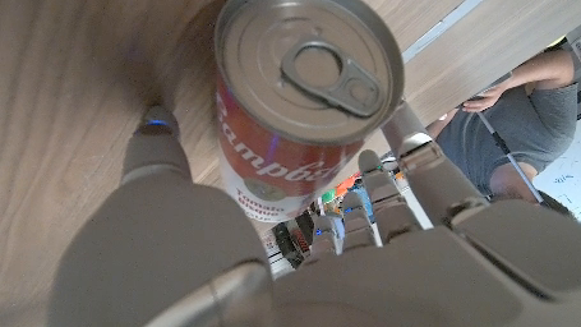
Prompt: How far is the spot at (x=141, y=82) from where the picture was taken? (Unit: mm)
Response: about 122 millimetres

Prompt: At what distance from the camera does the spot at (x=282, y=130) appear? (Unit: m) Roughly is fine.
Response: about 0.09 metres

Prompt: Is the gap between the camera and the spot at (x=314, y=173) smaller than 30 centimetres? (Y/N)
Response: Y

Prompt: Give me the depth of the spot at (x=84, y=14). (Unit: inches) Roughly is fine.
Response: about 4 inches

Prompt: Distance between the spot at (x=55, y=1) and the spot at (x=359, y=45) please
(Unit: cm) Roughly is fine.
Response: about 10 centimetres

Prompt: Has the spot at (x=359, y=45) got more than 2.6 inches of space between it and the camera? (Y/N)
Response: Y

